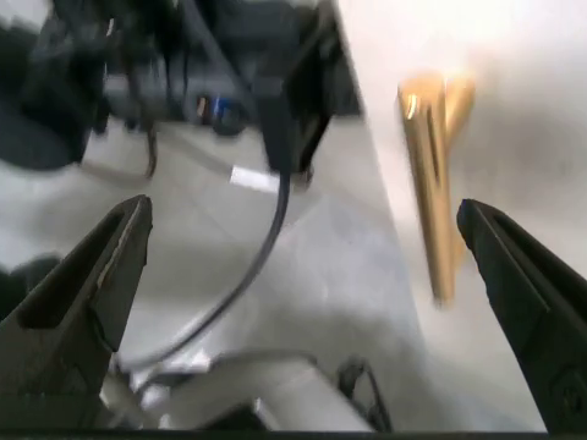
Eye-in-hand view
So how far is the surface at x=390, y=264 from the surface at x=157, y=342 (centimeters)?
56.0
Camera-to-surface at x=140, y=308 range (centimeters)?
83.7
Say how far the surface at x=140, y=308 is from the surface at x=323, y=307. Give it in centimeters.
38.5
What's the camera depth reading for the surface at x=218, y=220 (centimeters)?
83.2
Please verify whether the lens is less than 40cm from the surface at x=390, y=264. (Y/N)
N.
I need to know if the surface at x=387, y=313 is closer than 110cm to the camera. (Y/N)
Y.
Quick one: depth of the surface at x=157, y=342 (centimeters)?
92.9
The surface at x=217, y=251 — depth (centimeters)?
86.8
